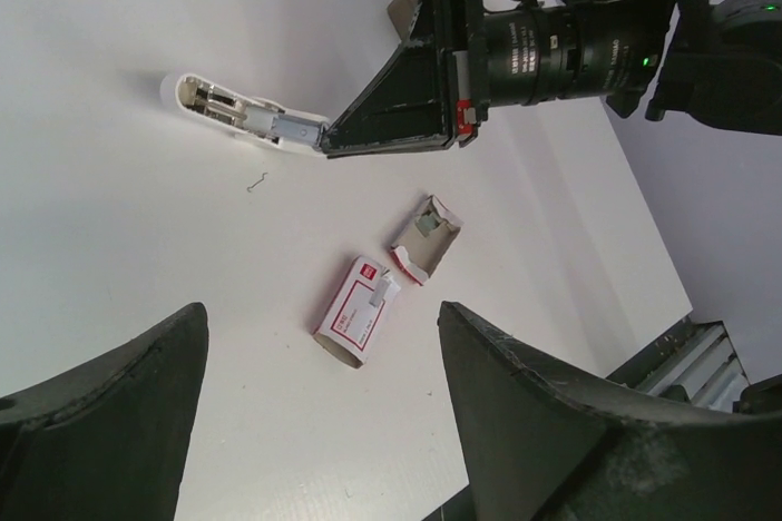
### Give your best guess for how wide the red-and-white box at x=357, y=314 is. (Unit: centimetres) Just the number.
3.6

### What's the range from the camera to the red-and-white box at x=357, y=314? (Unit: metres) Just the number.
0.312

